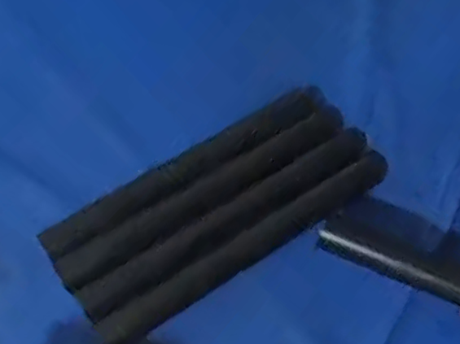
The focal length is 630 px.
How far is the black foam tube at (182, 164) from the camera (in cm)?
46.2
